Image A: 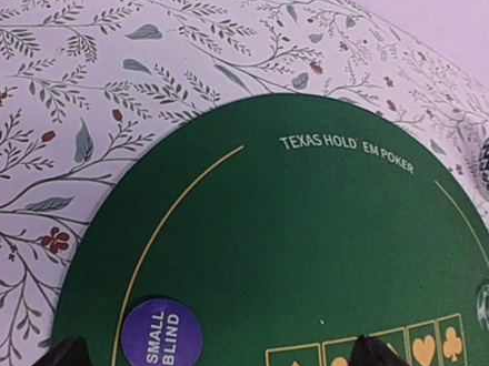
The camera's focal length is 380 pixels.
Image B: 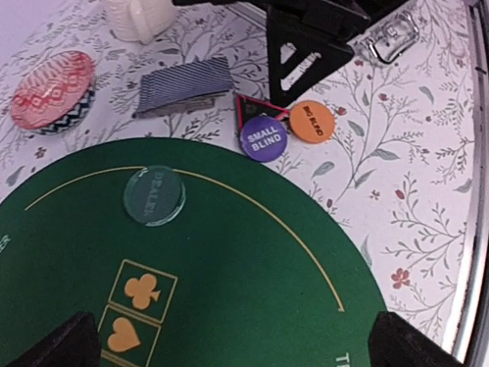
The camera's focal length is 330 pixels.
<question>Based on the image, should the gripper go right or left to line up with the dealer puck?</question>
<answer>Left.</answer>
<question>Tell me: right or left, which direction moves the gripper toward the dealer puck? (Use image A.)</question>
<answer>Left.</answer>
